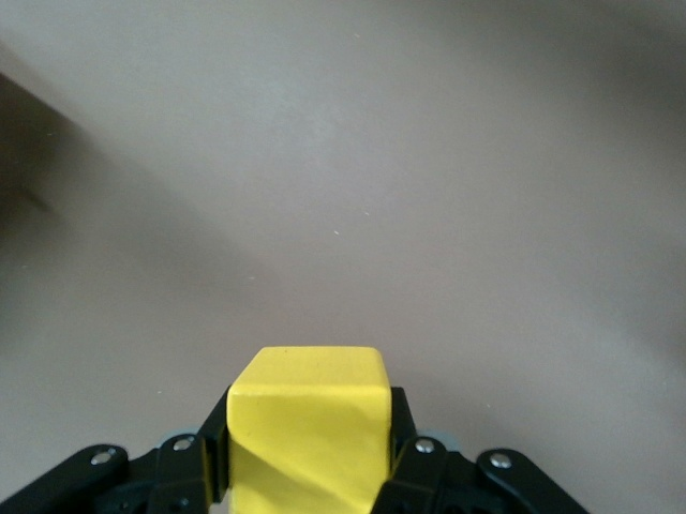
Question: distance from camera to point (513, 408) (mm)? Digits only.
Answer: 373

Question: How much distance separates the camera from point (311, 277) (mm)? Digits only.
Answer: 402

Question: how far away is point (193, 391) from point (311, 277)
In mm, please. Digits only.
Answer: 172

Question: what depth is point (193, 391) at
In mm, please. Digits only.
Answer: 423

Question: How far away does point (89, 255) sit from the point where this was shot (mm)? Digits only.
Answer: 441

